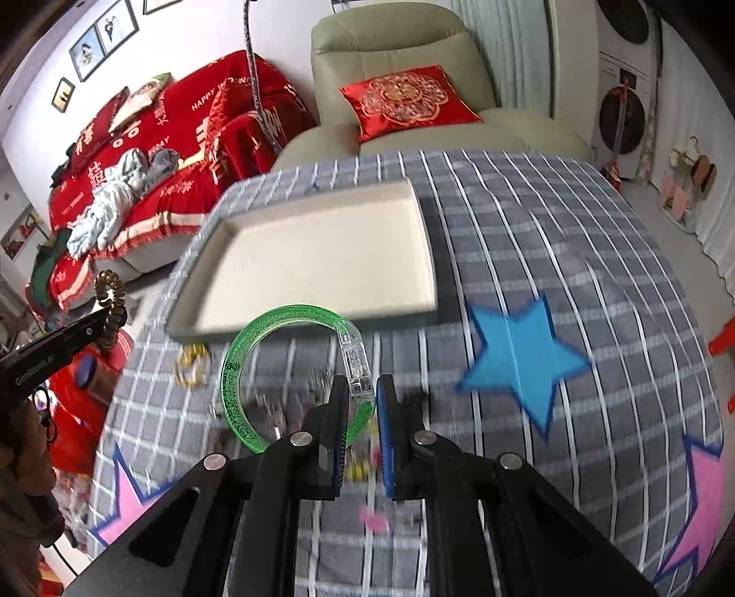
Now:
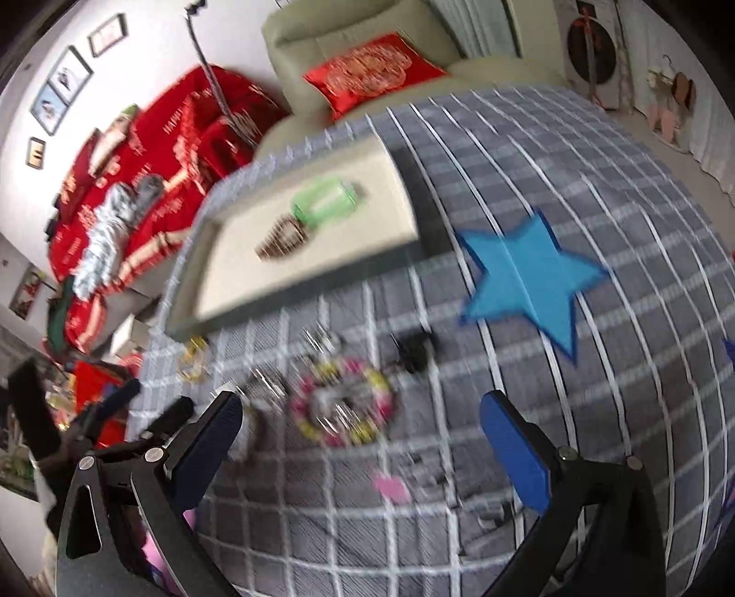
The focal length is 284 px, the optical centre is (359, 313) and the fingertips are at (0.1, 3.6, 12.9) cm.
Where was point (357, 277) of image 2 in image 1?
[369, 326]
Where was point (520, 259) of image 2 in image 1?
[518, 340]
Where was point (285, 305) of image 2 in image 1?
[295, 338]
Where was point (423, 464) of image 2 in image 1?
[405, 506]
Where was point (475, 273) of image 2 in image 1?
[476, 345]
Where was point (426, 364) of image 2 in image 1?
[421, 421]
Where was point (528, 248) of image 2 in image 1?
[527, 331]
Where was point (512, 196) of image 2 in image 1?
[523, 276]
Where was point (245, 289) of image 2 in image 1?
[254, 309]
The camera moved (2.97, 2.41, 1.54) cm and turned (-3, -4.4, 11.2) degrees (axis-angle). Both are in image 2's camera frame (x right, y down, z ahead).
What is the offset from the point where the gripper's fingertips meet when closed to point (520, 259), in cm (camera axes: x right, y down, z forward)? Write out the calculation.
Match in image 1: (518, 340)
Lens distortion: too large to triangulate
Estimated depth ≈ 18.3 cm
Right of the camera ≈ 11.9 cm
Down from the camera ≈ -4.0 cm
Offset = (right, down, depth) − fingertips = (11.9, -4.0, 18.3) − (0.1, 3.6, 12.9) = (11.8, -7.6, 5.4) cm
Would the fingertips close on that exact spot? no
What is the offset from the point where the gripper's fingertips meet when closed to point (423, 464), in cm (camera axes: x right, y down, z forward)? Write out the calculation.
Match in image 1: (405, 506)
Lens distortion: too large to triangulate
Estimated depth ≈ 14.5 cm
Right of the camera ≈ 3.7 cm
Down from the camera ≈ 8.8 cm
Offset = (right, down, depth) − fingertips = (3.7, 8.8, 14.5) − (0.1, 3.6, 12.9) = (3.6, 5.2, 1.6) cm
Would the fingertips close on that exact spot? no
